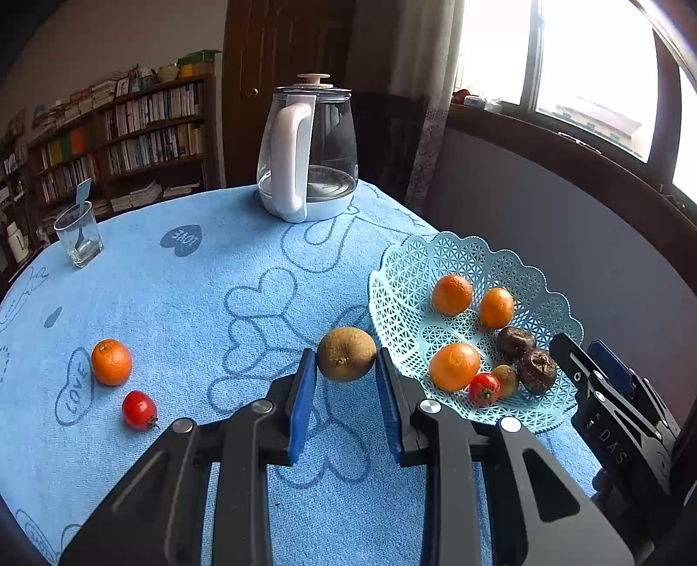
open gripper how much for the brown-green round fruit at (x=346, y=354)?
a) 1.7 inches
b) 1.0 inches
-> b) 1.0 inches
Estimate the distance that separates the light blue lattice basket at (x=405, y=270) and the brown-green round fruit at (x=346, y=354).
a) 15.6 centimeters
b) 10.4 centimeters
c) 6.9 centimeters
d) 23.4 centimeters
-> a) 15.6 centimeters
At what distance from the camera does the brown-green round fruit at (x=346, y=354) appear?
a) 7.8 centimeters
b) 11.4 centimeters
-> b) 11.4 centimeters
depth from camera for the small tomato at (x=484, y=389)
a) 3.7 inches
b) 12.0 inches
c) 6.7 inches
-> c) 6.7 inches
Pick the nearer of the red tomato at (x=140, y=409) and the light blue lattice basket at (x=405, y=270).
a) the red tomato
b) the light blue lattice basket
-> a) the red tomato
